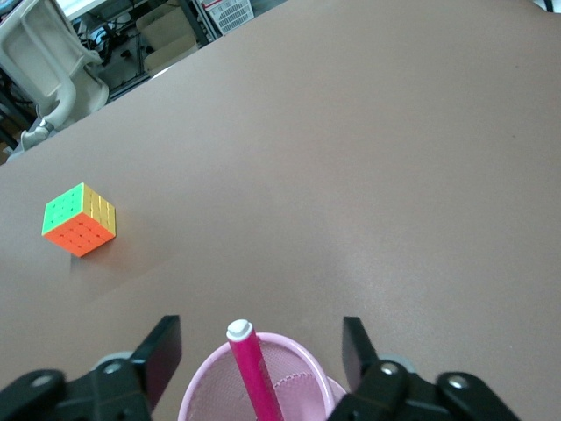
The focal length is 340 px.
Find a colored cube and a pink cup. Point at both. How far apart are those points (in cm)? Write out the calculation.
Colored cube: pixel (79, 219), depth ~ 41.4 cm
Pink cup: pixel (217, 391), depth ~ 21.5 cm
Gap in the image plane ~ 23.4 cm
Depth gap = 41.4 - 21.5 = 19.9 cm
Distance = sqrt(gap in the image plane**2 + depth gap**2) = sqrt(23.4**2 + 19.9**2) = 30.7 cm
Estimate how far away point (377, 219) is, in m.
0.328
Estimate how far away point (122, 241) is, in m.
0.443
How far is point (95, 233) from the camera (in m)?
0.438
